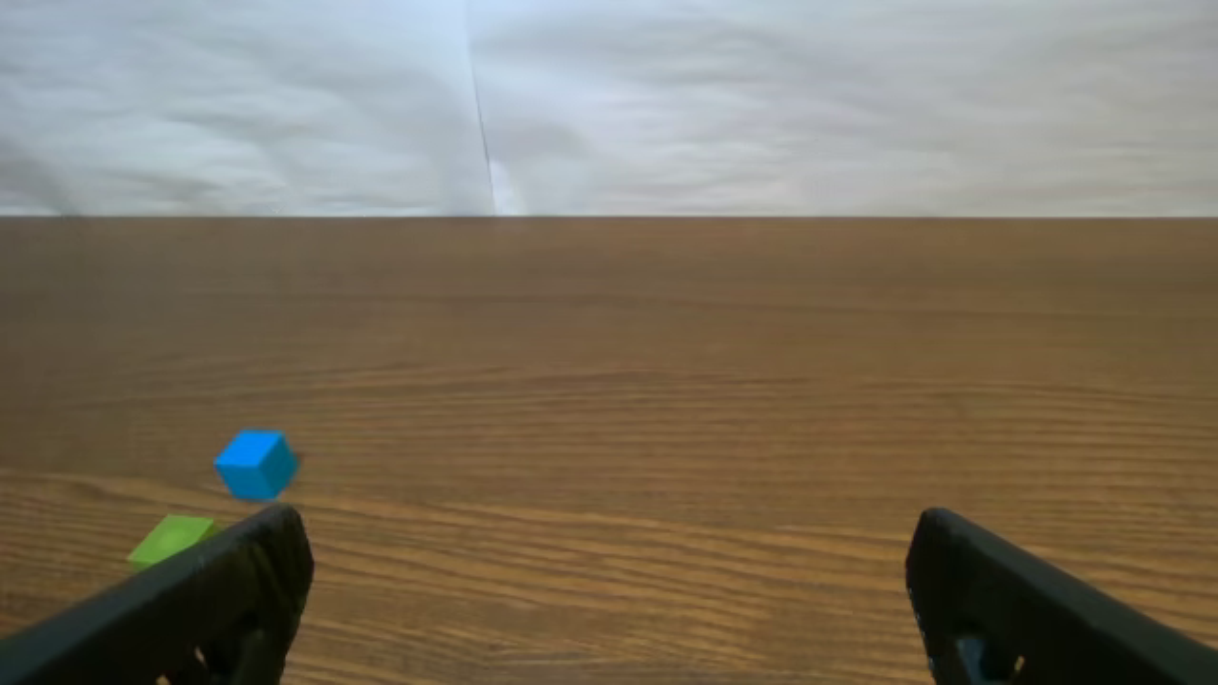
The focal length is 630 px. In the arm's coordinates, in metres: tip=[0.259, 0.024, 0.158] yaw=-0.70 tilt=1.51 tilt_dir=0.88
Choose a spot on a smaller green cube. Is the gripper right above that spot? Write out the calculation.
Smaller green cube: pixel (179, 531)
Where the gripper would land: below the picture
Offset right in the picture ≈ -0.211 m
Offset up in the picture ≈ 0.127 m
Picture right, in the arm's axes = (cos(yaw), sin(yaw)) = (cos(-0.70), sin(-0.70)) = (0.765, -0.644)
Picture up, in the arm's axes = (-sin(yaw), cos(yaw)) = (0.644, 0.765)
Move = offset right × picture right + offset up × picture up = -0.211 × (0.765, -0.644) + 0.127 × (0.644, 0.765) = (-0.080, 0.233) m
New position = tip + move = (0.259, 0.024) + (-0.080, 0.233) = (0.179, 0.257) m
Distance to move = √((-0.080)² + 0.233²) = 0.246 m
Lined up (within 0.02 m)? 0.246 ≥ 0.02, so no
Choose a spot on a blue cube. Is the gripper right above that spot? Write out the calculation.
Blue cube: pixel (255, 463)
Where the gripper would land: below the picture
Offset right in the picture ≈ -0.200 m
Offset up in the picture ≈ 0.177 m
Picture right, in the arm's axes = (cos(yaw), sin(yaw)) = (cos(-0.70), sin(-0.70)) = (0.765, -0.644)
Picture up, in the arm's axes = (-sin(yaw), cos(yaw)) = (0.644, 0.765)
Move = offset right × picture right + offset up × picture up = -0.200 × (0.765, -0.644) + 0.177 × (0.644, 0.765) = (-0.039, 0.264) m
New position = tip + move = (0.259, 0.024) + (-0.039, 0.264) = (0.220, 0.288) m
Distance to move = √((-0.039)² + 0.264²) = 0.267 m
Lined up (within 0.02 m)? 0.267 ≥ 0.02, so no
